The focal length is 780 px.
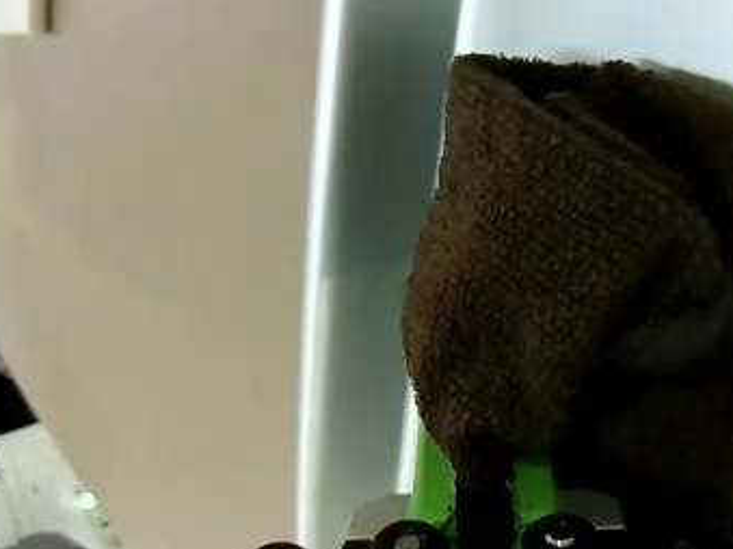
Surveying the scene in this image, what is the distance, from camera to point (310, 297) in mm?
186

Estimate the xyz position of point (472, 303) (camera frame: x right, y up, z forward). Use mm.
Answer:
(15, -4, 115)

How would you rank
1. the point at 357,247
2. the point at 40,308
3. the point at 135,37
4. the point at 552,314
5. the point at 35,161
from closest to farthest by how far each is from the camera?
the point at 552,314 → the point at 357,247 → the point at 135,37 → the point at 35,161 → the point at 40,308

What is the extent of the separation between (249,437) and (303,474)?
9.0 centimetres

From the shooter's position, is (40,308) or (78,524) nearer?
(40,308)

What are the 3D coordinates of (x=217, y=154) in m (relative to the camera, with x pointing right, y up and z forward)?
(-0.051, 0.040, 0.265)

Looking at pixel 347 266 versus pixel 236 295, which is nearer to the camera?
pixel 347 266

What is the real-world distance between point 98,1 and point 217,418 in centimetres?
19.1

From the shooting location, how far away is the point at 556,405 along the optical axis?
0.364 ft

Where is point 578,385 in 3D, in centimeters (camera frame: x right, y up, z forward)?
(3.0, -1.6, 10.9)

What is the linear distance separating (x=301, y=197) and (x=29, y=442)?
678 millimetres

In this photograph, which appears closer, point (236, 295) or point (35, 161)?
point (236, 295)

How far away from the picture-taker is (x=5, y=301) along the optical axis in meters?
0.62

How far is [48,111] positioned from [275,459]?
253mm

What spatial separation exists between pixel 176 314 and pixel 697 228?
0.842 feet

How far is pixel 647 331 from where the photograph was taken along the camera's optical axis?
0.11 m

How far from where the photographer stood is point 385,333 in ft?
0.64

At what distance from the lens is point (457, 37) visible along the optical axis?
0.16m

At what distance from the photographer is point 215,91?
0.26 metres

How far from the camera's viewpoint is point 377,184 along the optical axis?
176mm

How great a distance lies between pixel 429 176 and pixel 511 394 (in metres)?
0.07

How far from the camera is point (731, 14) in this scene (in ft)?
0.38

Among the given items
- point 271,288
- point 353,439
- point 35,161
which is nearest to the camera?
point 353,439
